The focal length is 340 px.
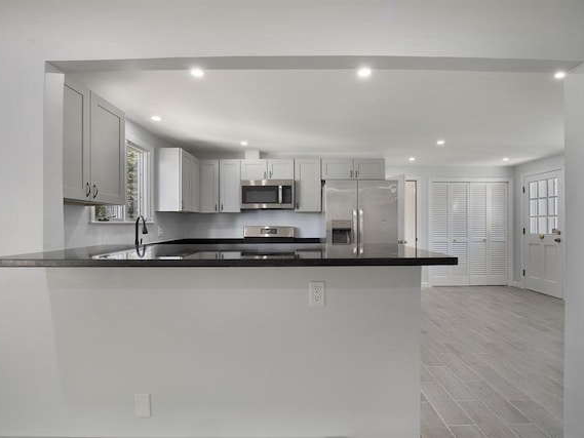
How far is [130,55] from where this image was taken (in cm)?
172

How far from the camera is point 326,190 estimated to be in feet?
15.9

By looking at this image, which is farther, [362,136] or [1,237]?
[362,136]

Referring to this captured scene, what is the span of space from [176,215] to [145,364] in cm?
341

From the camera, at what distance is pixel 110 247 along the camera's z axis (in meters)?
2.10

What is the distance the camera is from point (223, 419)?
5.77 feet

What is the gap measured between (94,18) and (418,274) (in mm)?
2110

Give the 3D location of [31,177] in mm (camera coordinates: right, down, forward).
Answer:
(-1310, -206, 1717)

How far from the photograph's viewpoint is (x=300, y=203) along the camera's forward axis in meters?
5.06

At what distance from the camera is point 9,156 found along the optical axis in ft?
5.65

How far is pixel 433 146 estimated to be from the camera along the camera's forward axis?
186 inches

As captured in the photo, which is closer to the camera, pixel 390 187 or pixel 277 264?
pixel 277 264

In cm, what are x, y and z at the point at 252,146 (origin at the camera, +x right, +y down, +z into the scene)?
(-55, -103, 475)

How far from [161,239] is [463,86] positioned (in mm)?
3716

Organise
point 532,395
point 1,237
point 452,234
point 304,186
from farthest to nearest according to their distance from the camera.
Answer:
1. point 452,234
2. point 304,186
3. point 532,395
4. point 1,237

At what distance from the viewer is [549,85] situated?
2650mm

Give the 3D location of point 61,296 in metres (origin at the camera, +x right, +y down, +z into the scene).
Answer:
(-1.18, 0.40, 1.74)

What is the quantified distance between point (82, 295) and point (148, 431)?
78 centimetres

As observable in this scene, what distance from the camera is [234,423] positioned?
1.76 m

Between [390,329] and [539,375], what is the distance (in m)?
1.86

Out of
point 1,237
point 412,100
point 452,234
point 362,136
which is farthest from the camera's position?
point 452,234

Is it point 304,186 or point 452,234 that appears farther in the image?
point 452,234

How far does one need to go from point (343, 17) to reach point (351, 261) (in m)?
1.22
